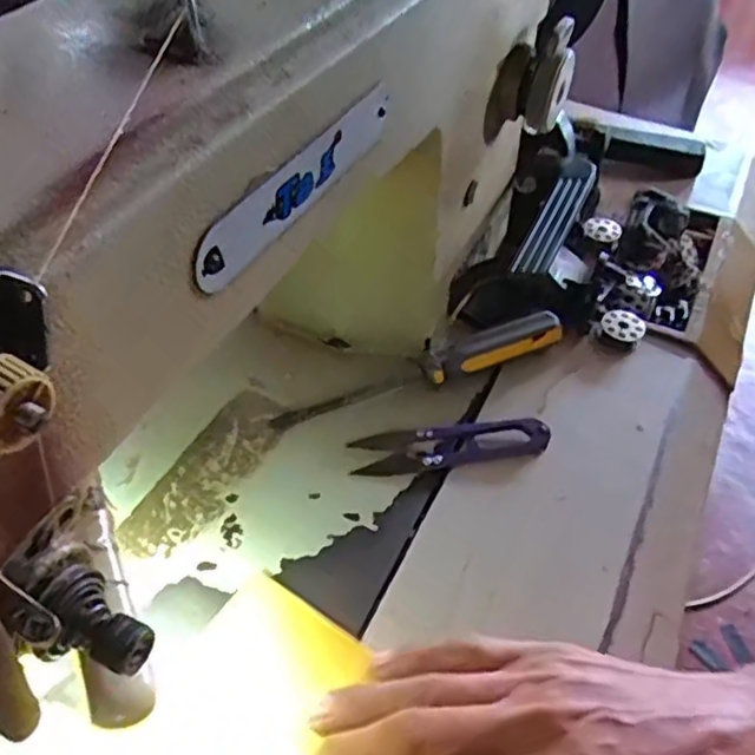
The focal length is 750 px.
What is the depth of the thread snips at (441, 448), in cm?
37.7
